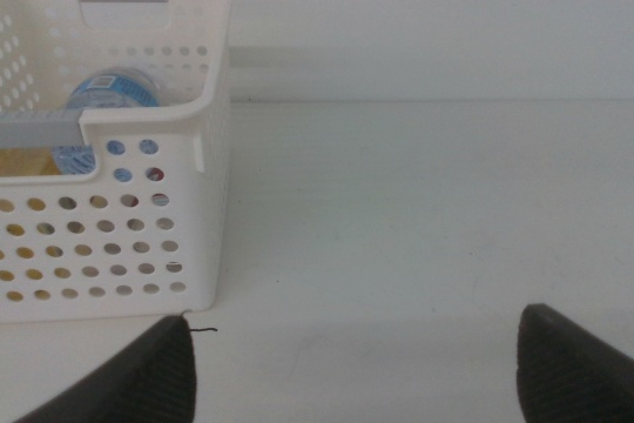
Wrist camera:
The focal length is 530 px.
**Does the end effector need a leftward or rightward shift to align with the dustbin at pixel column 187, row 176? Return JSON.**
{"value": "left"}

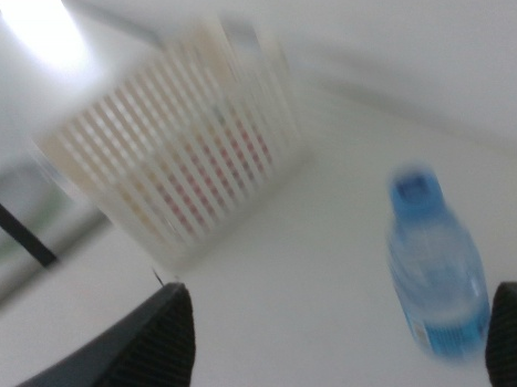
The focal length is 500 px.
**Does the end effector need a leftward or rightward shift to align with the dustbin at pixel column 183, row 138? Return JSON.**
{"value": "left"}

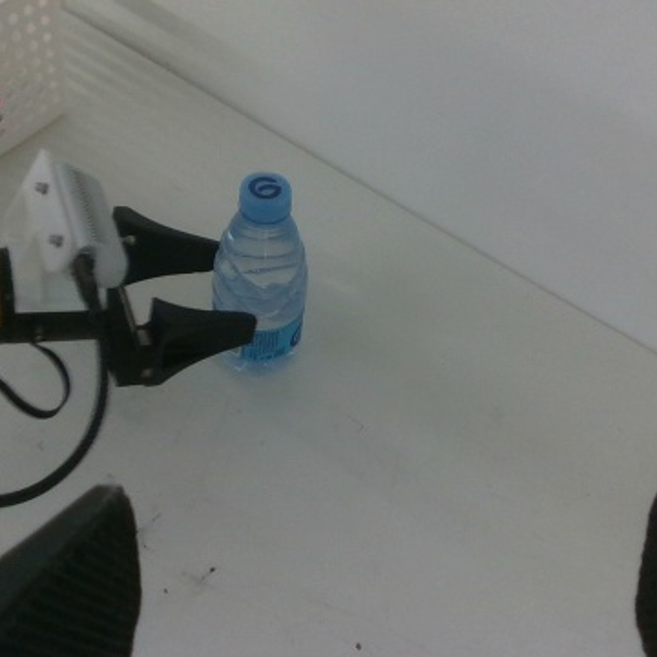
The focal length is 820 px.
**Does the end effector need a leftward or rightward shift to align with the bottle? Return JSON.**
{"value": "left"}

